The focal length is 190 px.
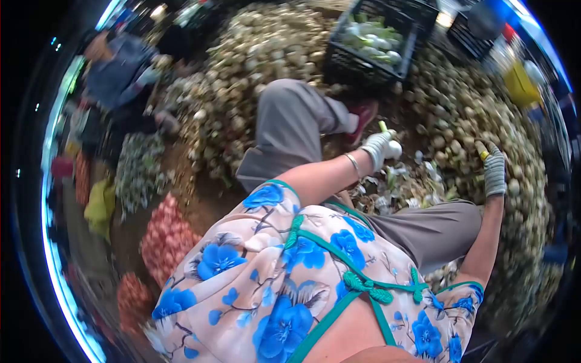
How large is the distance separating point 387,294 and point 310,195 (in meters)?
0.208

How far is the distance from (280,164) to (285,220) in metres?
0.189

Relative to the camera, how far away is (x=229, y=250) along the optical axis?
152mm

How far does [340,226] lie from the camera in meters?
0.222

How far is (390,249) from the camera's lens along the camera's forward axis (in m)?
0.240

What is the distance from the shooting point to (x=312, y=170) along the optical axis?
324mm

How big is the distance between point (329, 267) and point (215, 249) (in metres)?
0.108

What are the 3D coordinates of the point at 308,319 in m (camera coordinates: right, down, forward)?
(0.004, 0.110, 0.120)

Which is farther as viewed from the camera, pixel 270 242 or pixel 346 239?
pixel 346 239

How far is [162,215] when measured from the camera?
2.180ft

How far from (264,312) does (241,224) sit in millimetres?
104

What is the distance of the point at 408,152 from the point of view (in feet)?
2.392

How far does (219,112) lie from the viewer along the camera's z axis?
1.966 ft

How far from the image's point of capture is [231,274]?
0.400ft

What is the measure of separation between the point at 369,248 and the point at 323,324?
12.3 cm

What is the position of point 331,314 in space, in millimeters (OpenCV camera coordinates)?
(25, 115, 131)

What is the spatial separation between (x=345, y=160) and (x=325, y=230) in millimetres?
171

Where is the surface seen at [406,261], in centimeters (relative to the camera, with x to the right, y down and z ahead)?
(15.7, 11.9, 23.4)

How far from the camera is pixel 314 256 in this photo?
17.0 cm
